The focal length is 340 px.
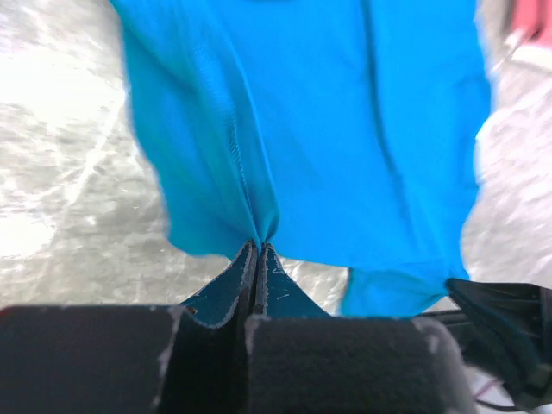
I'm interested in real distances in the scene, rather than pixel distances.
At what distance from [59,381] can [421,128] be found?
1.457 feet

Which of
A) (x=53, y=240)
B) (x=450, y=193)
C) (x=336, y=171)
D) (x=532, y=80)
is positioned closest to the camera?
(x=53, y=240)

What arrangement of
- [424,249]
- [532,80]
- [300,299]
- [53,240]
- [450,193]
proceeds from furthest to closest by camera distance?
[532,80], [450,193], [424,249], [53,240], [300,299]

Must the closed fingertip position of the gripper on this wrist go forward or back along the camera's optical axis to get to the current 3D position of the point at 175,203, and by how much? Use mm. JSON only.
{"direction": "forward", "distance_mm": 138}

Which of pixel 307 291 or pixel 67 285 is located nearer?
pixel 67 285

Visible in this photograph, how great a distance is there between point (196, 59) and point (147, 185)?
0.108m

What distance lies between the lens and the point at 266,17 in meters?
0.301

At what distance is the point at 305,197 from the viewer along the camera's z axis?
349 millimetres

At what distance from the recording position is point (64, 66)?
24.4cm

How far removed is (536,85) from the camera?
50.8cm

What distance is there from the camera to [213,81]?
270 millimetres

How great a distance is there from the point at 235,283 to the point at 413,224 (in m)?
0.361

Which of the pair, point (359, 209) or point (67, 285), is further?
point (359, 209)

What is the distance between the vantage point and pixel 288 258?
351 millimetres

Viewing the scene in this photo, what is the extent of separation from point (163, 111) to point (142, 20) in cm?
6.7

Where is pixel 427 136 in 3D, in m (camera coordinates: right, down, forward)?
(0.189, -0.090, 0.417)

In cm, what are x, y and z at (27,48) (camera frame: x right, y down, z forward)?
(-17.3, -11.2, 23.3)

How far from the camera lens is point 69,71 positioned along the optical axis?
0.245 meters

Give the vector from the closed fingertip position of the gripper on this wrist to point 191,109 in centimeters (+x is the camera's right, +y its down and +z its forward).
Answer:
(-6.1, -9.8, 12.3)

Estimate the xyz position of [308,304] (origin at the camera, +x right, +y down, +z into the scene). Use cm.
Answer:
(0.8, 2.3, 8.3)

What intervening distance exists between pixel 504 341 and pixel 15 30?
444mm

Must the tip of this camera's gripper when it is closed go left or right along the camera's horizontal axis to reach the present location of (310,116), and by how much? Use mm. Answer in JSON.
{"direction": "right", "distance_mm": 41}

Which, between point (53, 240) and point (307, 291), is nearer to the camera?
point (53, 240)

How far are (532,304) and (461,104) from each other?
25.9cm

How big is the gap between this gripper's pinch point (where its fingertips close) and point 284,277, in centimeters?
4.8

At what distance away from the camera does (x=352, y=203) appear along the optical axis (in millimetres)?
375

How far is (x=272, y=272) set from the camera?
105mm
